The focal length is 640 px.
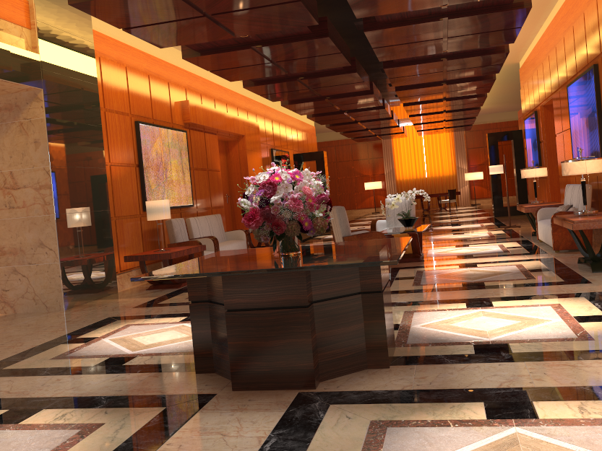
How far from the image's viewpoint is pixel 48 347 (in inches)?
226

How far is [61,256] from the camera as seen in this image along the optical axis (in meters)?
7.91

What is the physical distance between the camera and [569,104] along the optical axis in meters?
10.6

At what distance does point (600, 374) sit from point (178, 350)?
10.1ft

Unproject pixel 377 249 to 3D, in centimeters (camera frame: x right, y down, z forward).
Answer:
(51, 16, 424)

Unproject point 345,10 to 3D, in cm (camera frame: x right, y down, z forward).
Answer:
(73, -359, 1059)

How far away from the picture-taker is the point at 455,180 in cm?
3032

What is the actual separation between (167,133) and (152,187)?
48.6 inches

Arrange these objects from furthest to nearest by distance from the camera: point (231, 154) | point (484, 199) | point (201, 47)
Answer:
point (484, 199), point (231, 154), point (201, 47)

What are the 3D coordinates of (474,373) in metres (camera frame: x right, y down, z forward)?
(1.03, 0.88, 3.82)

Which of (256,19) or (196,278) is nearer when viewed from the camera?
(196,278)

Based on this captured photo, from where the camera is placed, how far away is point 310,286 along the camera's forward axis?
3.87 metres

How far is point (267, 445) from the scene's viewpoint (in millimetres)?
3001

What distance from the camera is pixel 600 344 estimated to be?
13.8 feet

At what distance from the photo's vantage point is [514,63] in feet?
56.4

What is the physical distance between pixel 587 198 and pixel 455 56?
3566 mm

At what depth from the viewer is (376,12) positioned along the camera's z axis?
7714 millimetres

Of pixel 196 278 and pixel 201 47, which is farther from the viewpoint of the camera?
pixel 201 47

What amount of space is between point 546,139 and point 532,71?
184 centimetres

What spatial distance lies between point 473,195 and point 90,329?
85.3 feet

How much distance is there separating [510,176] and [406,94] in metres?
16.7

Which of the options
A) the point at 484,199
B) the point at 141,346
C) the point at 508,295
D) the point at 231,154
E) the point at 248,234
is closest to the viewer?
the point at 141,346

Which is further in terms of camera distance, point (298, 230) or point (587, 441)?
point (298, 230)
